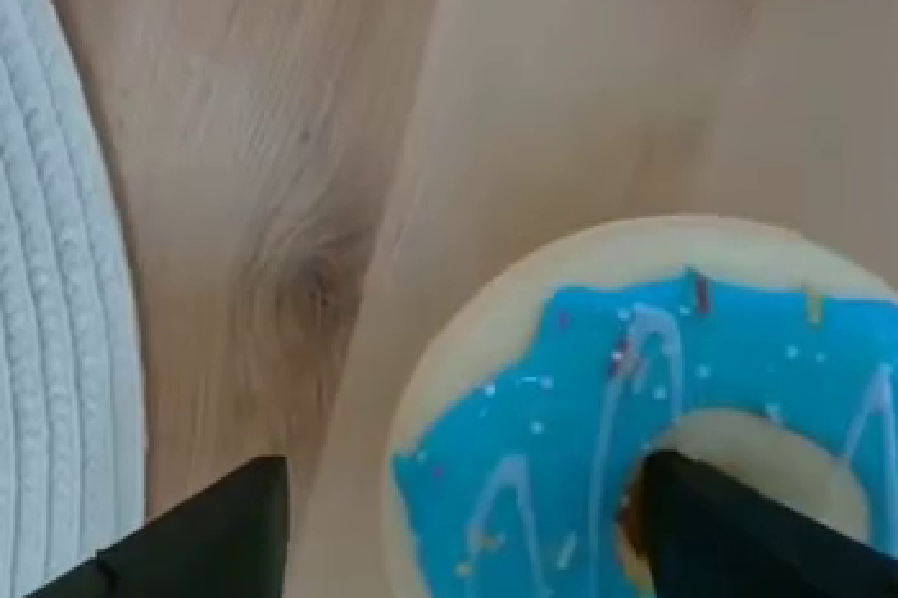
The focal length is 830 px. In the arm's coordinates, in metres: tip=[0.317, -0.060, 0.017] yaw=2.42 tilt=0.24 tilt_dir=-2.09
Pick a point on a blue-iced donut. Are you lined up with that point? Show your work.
Blue-iced donut: pixel (570, 499)
Going straight down, the gripper lands at: (473, 499)
Offset right in the picture: about 0.012 m
Offset up in the picture: about 0.001 m
Picture right, in the arm's axes = (cos(yaw), sin(yaw)) = (cos(2.42), sin(2.42)) = (-0.751, 0.661)
Picture up, in the arm's axes = (-sin(yaw), cos(yaw)) = (-0.661, -0.751)
Move = offset right * picture right + offset up * picture up = 0.012 * (-0.751, 0.661) + 0.001 * (-0.661, -0.751) = (-0.010, 0.007) m
Goal = tip + move = (0.317, -0.060) + (-0.010, 0.007) = (0.307, -0.053) m
Distance to move = sqrt((-0.010)^2 + 0.007^2) = 0.012 m
Lined up (within 0.02 m)? 0.012 < 0.02, so yes
